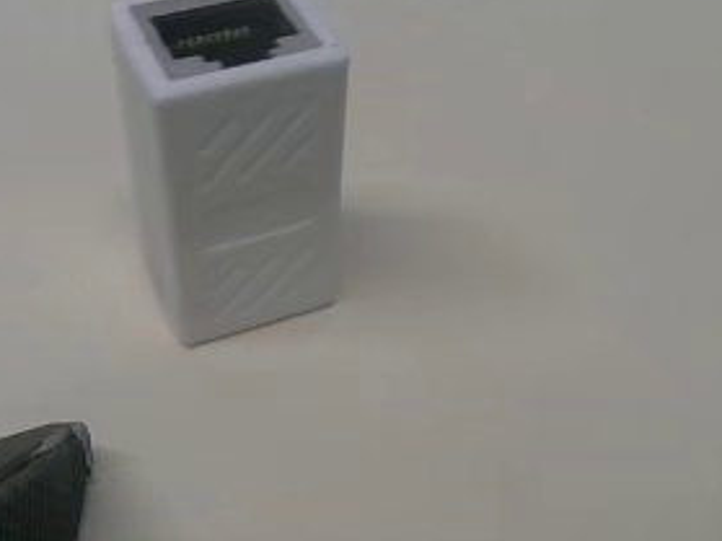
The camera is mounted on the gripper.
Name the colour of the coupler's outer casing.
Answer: The coupler's casing is white.
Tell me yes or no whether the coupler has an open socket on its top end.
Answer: Yes, there is an open socket on the coupler's top end.
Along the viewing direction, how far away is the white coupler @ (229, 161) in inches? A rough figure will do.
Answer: About 4 inches.
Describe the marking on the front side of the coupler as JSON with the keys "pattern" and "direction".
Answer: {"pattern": "ridges", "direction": "diagonal"}
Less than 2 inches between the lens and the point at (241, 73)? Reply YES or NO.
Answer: NO.
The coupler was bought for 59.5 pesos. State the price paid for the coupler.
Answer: 59.5 pesos
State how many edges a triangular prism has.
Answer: A triangular prism has nine edges.
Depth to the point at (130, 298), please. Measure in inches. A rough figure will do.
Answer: About 5 inches.
